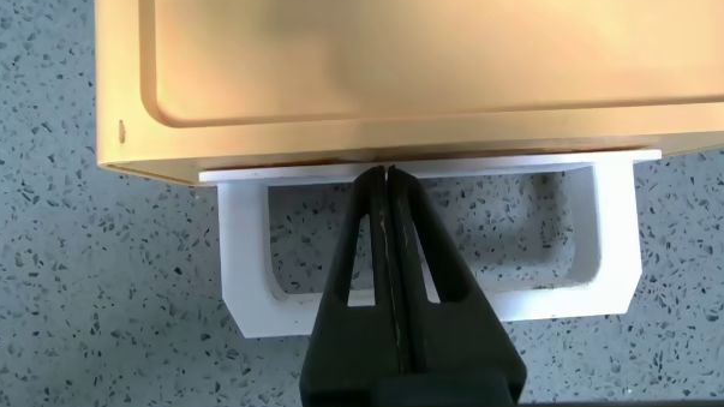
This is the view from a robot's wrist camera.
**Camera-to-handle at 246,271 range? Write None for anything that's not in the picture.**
0.130 m.

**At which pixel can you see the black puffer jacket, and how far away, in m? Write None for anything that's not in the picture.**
None

